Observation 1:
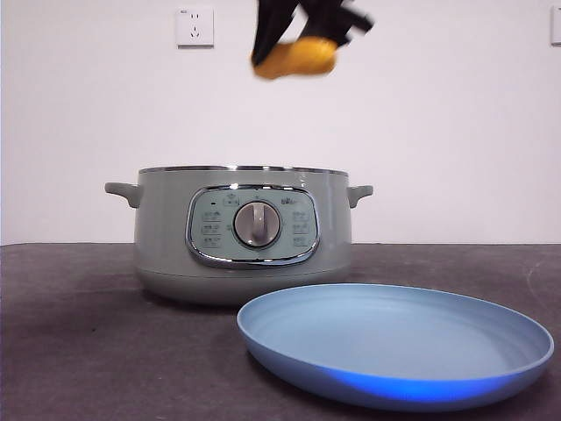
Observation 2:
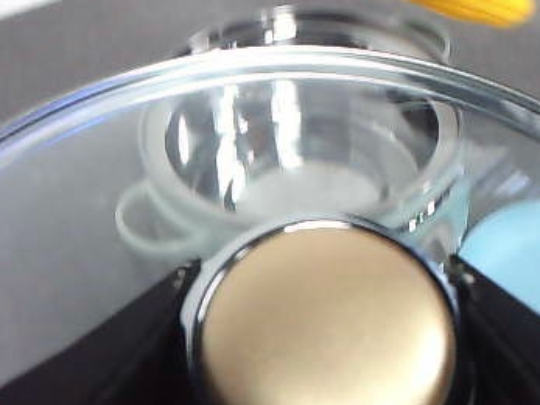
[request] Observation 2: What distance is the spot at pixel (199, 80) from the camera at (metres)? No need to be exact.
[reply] approx. 0.20 m
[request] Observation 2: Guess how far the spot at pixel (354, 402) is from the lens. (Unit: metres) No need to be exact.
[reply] approx. 0.10 m
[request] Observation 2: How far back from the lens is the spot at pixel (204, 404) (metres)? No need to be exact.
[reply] approx. 0.10 m
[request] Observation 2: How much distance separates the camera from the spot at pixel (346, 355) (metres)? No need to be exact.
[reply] approx. 0.10 m
